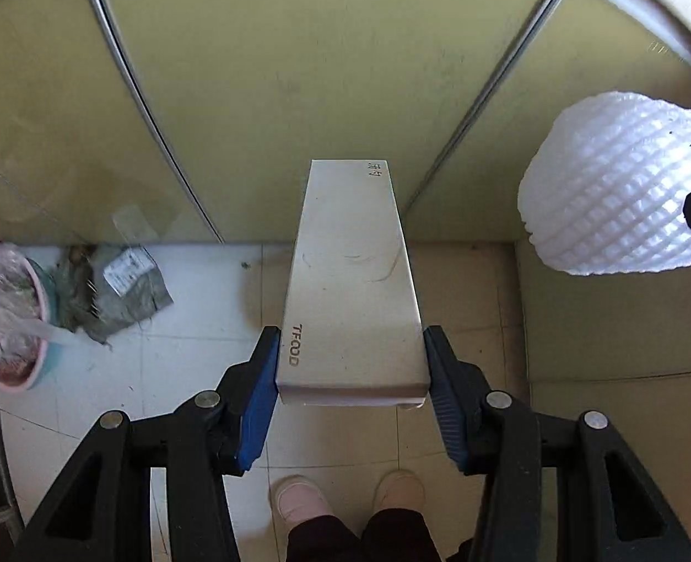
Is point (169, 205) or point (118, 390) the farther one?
point (118, 390)

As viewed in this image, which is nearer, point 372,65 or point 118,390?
point 372,65

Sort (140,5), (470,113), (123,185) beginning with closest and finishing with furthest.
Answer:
(140,5) < (470,113) < (123,185)

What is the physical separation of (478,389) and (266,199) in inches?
18.21

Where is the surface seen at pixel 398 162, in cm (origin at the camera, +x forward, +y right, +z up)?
(40.2, 6.6, 14.6)

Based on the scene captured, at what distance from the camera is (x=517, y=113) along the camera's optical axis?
0.29 metres

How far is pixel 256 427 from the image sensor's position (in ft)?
0.26

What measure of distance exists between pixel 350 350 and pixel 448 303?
0.66 meters

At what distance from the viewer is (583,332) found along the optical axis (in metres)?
0.53

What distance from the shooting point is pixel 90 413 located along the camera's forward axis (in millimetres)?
595

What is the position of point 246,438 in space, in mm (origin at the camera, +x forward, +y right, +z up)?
(71, -23, -37)

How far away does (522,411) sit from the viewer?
0.222 ft

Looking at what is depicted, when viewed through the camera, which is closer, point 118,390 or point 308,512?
point 308,512

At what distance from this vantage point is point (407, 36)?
20.6cm

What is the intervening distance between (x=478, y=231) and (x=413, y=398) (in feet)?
2.13

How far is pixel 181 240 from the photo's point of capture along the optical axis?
2.136 feet

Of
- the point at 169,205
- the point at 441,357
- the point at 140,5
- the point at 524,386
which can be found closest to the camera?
the point at 441,357

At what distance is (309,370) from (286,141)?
307mm

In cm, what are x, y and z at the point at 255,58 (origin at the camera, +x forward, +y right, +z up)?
(22.2, -7.4, 17.6)

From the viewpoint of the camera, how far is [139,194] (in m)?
0.43

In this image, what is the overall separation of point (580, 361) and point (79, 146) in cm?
87.5

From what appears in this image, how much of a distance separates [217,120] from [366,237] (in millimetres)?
246

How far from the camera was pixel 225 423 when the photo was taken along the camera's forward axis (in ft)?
0.24
